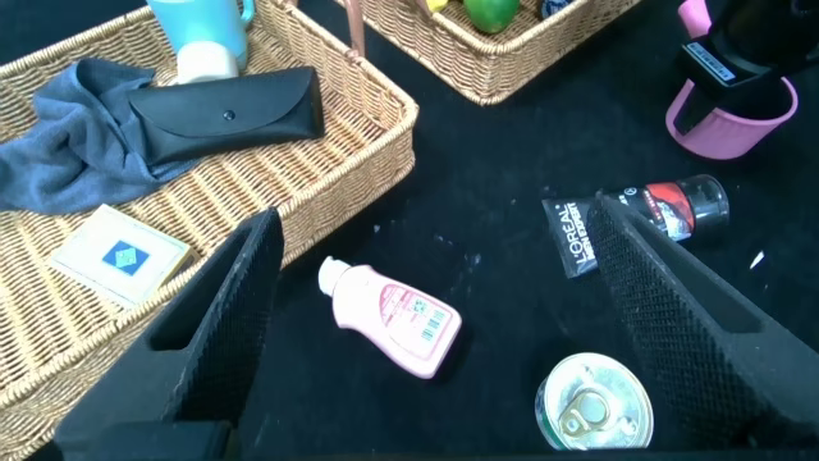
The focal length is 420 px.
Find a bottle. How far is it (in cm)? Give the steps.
Pixel: (405, 320)
Edge pixels: (318, 276), (448, 350)
Apparent span = sqrt((448 - 318)**2 + (350 - 276)**2) = 150 px
Physical span ~ 11.2 cm
Distance from the camera = focal length * physical span / apparent span = 420 * 11.2 / 150 = 31.4 cm
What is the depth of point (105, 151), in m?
0.366
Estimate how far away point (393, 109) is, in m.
0.370
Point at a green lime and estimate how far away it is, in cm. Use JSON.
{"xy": [488, 21], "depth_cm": 45.8}
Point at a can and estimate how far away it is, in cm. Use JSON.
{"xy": [593, 404], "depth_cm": 26.0}
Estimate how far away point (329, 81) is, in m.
0.431
